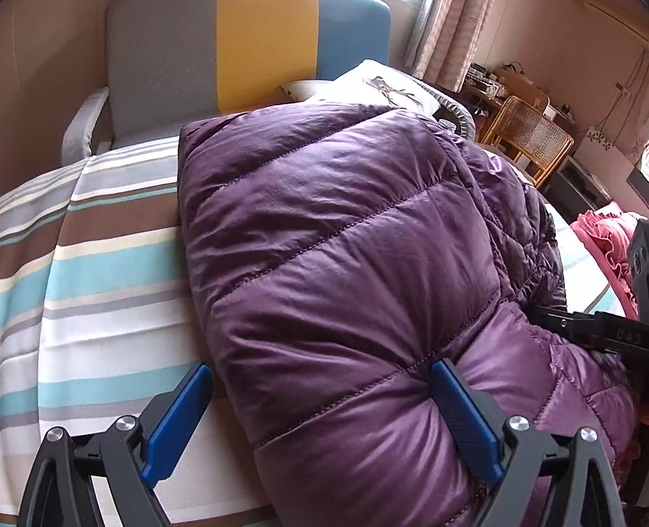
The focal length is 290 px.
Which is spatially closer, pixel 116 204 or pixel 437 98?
pixel 116 204

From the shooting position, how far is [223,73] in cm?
76.7

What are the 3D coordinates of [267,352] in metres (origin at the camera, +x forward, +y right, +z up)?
(0.093, -0.019, -0.030)

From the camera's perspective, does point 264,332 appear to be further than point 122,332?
No

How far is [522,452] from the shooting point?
48 mm

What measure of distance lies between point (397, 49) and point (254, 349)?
1701mm

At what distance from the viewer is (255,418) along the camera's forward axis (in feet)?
0.294

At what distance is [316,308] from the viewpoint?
98mm

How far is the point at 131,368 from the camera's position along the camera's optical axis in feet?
0.439

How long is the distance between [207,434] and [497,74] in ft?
8.062

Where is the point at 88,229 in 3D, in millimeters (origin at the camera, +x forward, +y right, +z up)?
(185, -204, 35)

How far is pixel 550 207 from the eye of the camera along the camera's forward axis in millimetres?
468

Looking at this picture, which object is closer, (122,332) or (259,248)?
(259,248)

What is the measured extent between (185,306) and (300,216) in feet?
0.365

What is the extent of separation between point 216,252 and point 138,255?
12.0cm

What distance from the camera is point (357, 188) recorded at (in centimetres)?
11.5

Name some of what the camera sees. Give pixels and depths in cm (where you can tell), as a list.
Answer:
- pink garment (609, 242)
- striped bed (87, 303): 14.8 cm
- wicker chair (530, 140): 111.6 cm
- white pillow (381, 86): 72.0 cm

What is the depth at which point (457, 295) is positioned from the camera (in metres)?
0.116
